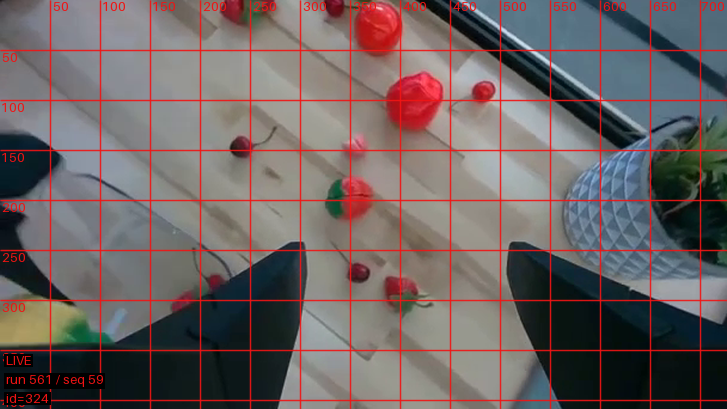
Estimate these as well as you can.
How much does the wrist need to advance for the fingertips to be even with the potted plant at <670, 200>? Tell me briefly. About 18.3 cm, forward only.
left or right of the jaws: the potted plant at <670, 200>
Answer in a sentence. I'd say right.
